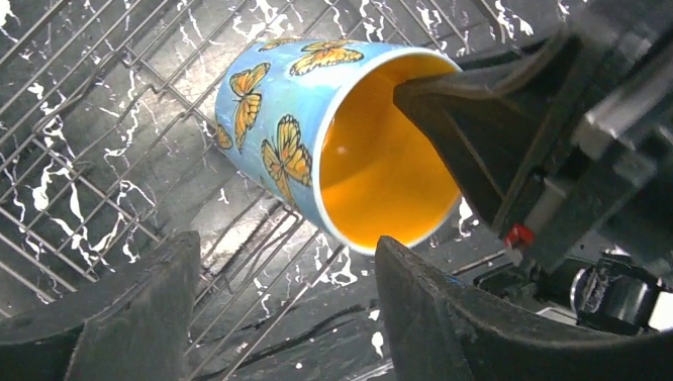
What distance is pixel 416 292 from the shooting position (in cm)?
9.8

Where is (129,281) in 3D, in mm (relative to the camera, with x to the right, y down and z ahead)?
(-47, 21, 94)

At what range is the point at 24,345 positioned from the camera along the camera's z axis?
0.161ft

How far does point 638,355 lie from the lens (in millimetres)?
42

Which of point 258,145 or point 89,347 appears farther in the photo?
point 258,145

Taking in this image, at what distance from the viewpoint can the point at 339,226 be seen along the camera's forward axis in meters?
0.190

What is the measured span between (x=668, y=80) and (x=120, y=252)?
400mm

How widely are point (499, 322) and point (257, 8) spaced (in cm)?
39.5

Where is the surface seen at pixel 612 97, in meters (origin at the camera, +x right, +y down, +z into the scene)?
(0.058, -0.020, 0.097)

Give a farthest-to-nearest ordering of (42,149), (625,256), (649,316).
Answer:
(625,256) > (649,316) > (42,149)

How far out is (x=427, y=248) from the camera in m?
0.496

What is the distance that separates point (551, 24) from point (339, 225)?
1.496 feet

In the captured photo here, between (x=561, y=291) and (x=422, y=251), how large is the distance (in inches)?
6.07

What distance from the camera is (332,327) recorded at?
467 mm

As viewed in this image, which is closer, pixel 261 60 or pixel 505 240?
pixel 505 240

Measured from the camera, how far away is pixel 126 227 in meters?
0.383

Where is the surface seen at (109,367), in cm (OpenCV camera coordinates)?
(-3.9, 3.0, 7.0)

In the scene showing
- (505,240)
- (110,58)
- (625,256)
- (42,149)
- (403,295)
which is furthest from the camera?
(625,256)

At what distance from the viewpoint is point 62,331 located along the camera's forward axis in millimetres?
63

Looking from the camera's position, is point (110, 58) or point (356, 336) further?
point (356, 336)

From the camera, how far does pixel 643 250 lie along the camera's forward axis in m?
0.130

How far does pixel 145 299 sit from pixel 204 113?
335mm

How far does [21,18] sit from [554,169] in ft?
1.352
